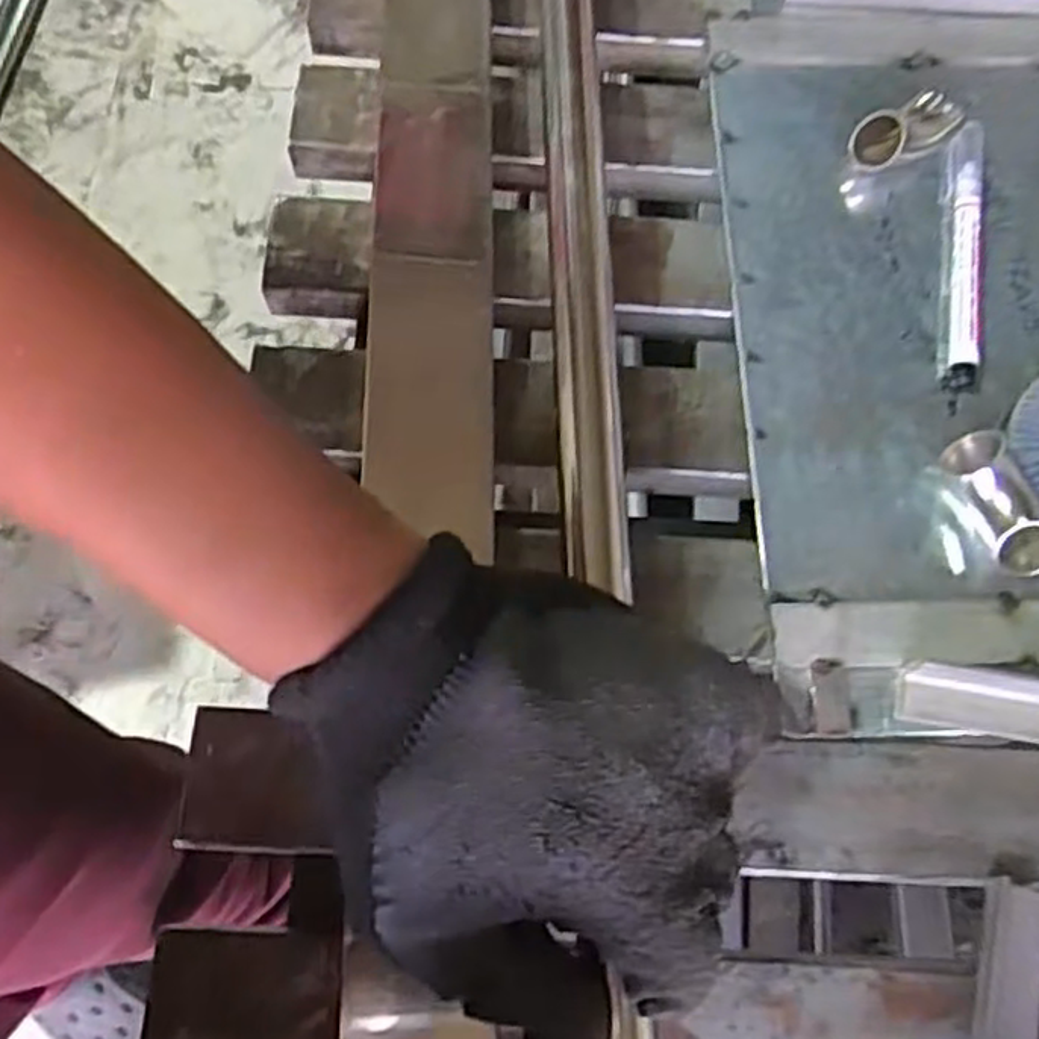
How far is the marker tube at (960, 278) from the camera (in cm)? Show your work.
Endpoints: (960, 126), (955, 403)
Physical size: about 12.0 cm
Apparent size = sqrt((960 - 955)^2 + (403 - 126)^2) = 277 px
Focal length: about 970 px
Distance from the camera = focal length * physical size / apparent size = 970 * 12.0 / 277 = 42.0 cm
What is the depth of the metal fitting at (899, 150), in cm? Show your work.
Endpoints: (841, 199), (958, 104)
Physical size: about 6.6 cm
Apparent size = sqrt((958 - 841)^2 + (199 - 104)^2) = 151 px
Distance from the camera = focal length * physical size / apparent size = 970 * 6.6 / 151 = 42.4 cm
